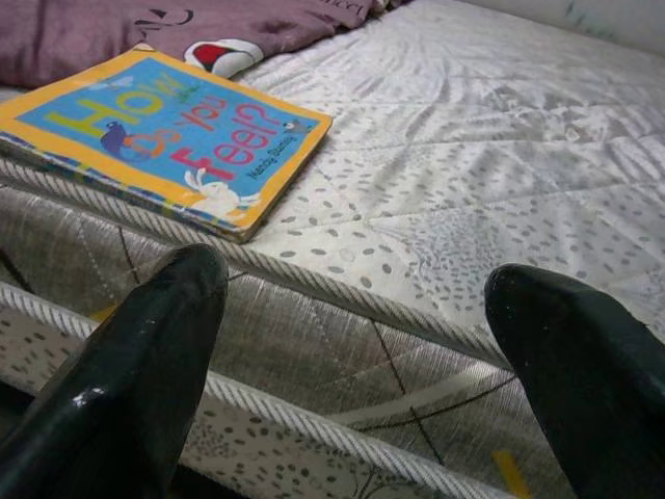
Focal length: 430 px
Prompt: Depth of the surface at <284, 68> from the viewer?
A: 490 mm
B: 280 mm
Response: A

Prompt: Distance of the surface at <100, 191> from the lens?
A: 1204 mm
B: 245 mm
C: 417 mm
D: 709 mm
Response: B

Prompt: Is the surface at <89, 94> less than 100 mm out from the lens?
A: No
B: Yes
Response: A

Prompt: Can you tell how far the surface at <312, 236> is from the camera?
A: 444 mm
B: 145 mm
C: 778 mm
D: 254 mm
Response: D

